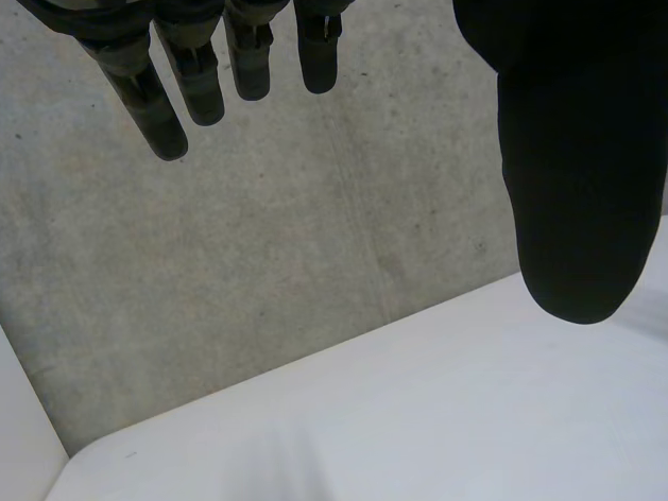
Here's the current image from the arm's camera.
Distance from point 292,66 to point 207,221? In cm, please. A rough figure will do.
Roughly 28 cm
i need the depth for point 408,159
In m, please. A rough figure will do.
Roughly 0.73 m
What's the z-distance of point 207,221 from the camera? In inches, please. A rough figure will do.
Roughly 26 in
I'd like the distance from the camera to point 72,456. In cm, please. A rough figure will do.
Roughly 65 cm
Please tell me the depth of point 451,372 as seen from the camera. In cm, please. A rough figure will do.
Roughly 55 cm
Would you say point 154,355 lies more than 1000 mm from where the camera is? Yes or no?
No
